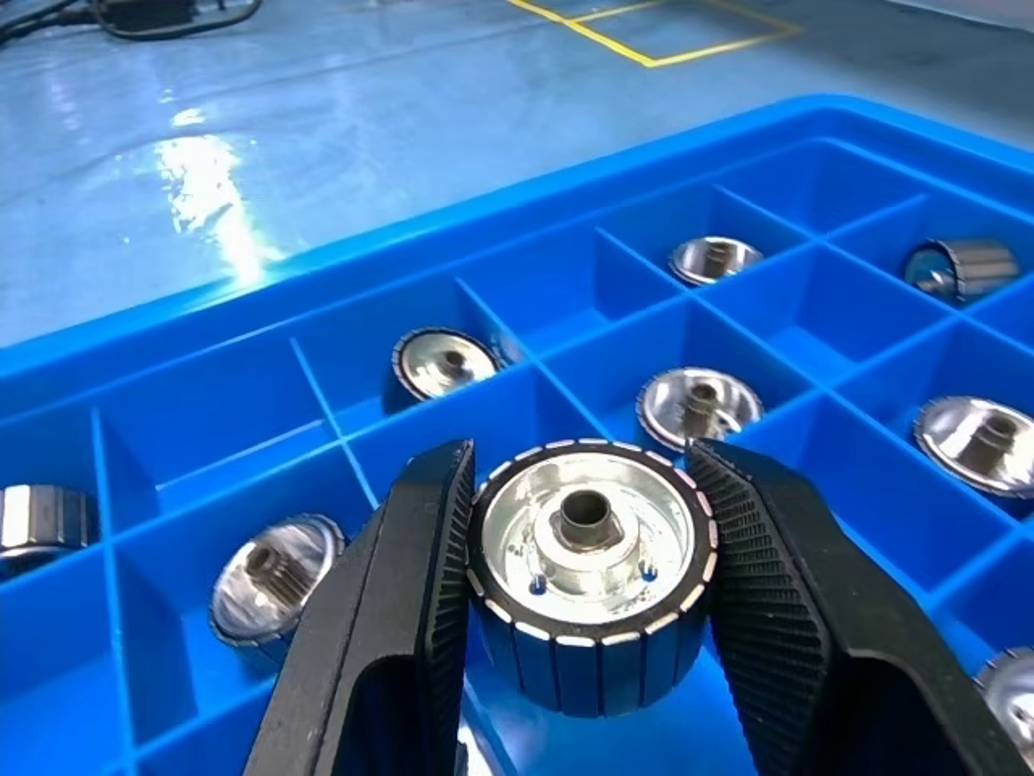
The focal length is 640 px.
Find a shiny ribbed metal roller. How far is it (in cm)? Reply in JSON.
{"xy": [590, 569], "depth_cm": 7.8}
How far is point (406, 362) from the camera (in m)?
0.19
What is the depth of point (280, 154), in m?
0.43
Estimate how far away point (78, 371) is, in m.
0.16
